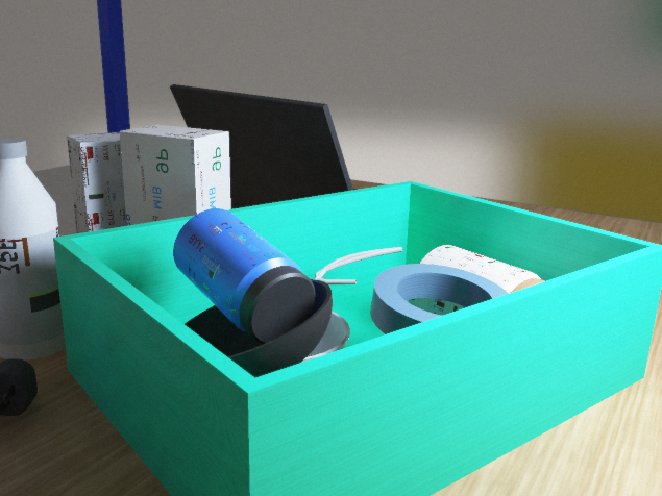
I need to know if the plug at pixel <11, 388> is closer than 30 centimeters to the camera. Nope
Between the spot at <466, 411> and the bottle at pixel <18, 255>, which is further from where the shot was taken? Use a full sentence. Of the bottle at pixel <18, 255> and the spot at <466, 411>, the one farther from the camera is the bottle at pixel <18, 255>.
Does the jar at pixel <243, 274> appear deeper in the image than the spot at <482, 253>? Nope
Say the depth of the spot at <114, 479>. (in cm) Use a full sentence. The camera depth at the spot at <114, 479> is 44 centimeters.
